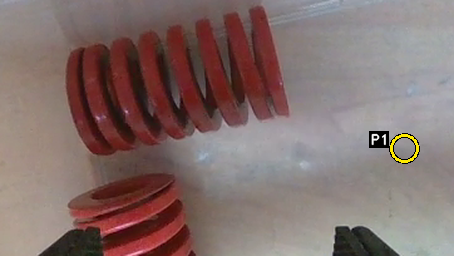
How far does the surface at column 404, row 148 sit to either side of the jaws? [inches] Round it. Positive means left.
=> -2
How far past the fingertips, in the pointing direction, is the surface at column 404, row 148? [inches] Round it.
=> 2
